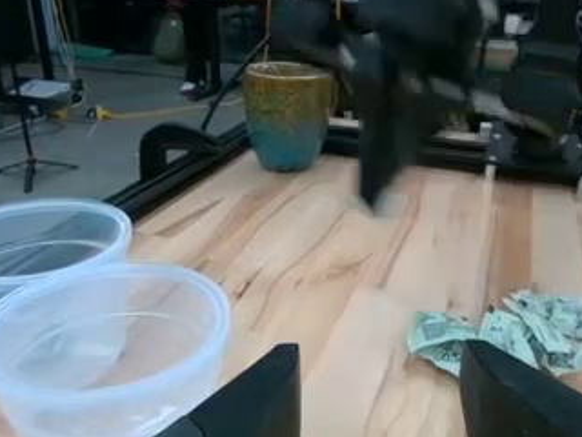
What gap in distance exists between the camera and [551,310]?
40.9cm

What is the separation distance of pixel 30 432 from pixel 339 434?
0.156 metres

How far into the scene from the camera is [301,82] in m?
0.668

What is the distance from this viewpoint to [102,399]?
21.1 cm

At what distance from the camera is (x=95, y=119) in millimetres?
4066

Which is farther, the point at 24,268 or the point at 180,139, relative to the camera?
the point at 180,139

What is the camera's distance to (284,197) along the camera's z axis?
63.3cm

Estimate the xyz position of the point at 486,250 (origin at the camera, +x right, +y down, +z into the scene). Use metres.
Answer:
(0.177, 0.029, 0.520)

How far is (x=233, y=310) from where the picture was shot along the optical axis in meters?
0.426

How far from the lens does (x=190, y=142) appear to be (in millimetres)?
711

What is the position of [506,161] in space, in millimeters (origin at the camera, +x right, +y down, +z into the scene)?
(256, -68, 690)

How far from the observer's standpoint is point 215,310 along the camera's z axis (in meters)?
0.263

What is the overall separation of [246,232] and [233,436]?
486 millimetres

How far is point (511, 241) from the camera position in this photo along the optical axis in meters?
0.540

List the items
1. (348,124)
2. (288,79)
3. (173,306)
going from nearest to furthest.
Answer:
(173,306)
(288,79)
(348,124)

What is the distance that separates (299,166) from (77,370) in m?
0.449

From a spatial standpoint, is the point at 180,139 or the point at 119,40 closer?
the point at 180,139

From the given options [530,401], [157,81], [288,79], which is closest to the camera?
[530,401]

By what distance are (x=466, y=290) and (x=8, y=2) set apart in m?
3.954

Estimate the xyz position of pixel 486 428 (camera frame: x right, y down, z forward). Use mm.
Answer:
(30, 33, 87)

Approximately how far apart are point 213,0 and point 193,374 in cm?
395.2

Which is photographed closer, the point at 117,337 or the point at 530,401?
the point at 530,401

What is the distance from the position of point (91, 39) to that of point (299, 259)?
4936mm
